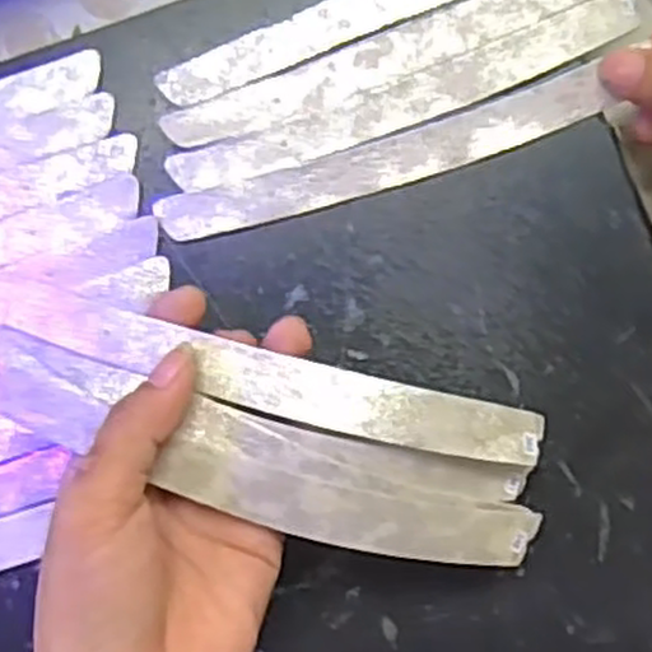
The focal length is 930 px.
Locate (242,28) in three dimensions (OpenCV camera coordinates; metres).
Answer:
(-0.033, -0.118, 0.360)

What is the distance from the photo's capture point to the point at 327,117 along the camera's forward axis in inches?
14.03

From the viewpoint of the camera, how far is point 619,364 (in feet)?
1.150

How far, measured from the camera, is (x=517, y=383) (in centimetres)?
35.3

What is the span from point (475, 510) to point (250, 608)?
80 millimetres

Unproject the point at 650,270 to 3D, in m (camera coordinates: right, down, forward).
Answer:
(0.119, -0.021, 0.350)

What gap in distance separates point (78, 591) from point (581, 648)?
0.186 m

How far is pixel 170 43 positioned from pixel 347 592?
22.3cm

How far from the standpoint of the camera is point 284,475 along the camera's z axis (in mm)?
294

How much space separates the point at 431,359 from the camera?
13.92 inches

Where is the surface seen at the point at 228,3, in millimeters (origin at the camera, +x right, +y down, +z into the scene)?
(-39, -129, 362)

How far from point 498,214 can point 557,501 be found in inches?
4.25

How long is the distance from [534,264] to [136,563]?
0.182 metres

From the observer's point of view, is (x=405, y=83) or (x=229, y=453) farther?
(x=405, y=83)

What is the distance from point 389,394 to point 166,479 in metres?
0.075

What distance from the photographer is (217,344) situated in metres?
0.295

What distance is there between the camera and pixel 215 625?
0.933ft

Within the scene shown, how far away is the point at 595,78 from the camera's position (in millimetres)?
351

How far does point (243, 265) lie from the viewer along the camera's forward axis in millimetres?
358
